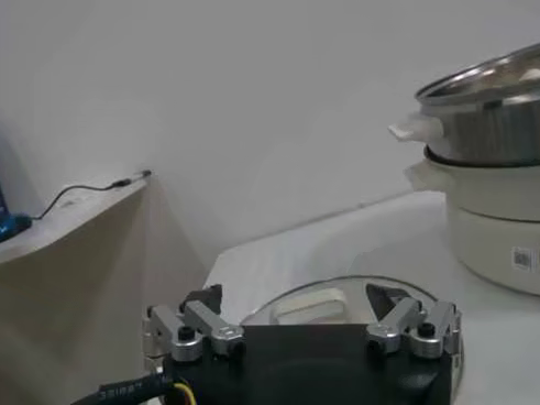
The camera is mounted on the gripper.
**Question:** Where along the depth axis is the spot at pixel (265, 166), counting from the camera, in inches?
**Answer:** 29.5in.

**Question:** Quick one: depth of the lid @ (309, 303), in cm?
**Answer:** 38.4cm.

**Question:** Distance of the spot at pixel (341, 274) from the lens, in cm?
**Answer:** 53.4cm.

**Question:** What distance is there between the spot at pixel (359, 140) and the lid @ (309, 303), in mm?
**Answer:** 428mm.

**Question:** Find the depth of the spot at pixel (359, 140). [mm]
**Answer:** 718mm.

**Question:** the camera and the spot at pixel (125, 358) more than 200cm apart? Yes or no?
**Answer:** No.

